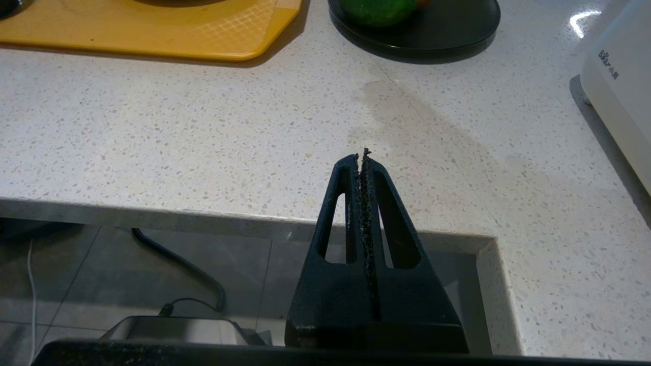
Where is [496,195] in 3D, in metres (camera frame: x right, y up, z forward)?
(0.136, -0.010, 0.267)

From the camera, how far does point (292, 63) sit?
1.115 feet

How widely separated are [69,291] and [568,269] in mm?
1291

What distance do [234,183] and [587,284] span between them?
26.9 cm

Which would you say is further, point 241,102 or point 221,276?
point 221,276

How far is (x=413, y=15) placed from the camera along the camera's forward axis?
0.376 m

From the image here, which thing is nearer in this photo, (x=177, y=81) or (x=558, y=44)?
(x=177, y=81)

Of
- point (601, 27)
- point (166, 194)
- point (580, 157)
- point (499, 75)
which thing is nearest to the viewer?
point (166, 194)

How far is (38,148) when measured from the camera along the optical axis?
0.269m

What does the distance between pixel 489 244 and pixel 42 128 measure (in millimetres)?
384

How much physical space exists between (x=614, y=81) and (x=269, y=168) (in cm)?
30.4

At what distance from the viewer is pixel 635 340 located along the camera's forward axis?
0.213 m

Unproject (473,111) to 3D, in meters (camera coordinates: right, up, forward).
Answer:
(0.138, 0.070, 0.315)

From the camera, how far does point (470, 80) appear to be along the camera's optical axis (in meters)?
0.339

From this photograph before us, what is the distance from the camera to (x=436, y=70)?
0.344 m

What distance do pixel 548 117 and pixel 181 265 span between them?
1.081 metres

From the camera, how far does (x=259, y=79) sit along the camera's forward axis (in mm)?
325

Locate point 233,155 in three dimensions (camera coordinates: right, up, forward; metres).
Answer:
(-0.080, 0.024, 0.273)

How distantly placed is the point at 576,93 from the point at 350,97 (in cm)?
23.6

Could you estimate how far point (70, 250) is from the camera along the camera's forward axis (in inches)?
43.41

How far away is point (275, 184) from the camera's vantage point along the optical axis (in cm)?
26.0

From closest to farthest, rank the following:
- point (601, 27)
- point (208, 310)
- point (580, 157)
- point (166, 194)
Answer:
point (166, 194)
point (580, 157)
point (601, 27)
point (208, 310)

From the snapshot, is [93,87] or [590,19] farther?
[590,19]
